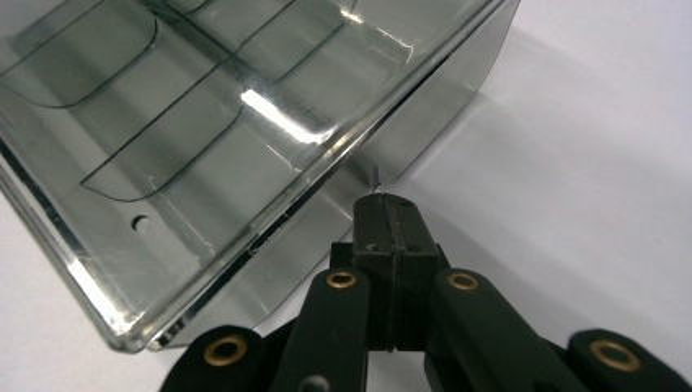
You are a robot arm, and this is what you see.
The surface at <578, 44> and the surface at <650, 177> differ in depth, and the closer of them is the surface at <650, 177>.
The photo places the surface at <557, 159> at a depth of 0.176 m.
Straight-line distance, the surface at <539, 67> to the surface at <650, 177>: 0.078 m.
From the surface at <557, 159> to the surface at <351, 338> it is 0.166 m.
The camera sees the surface at <351, 338> at a depth of 0.053 m.
Relative to the camera, the surface at <588, 38> sits at a depth of 0.199 m.
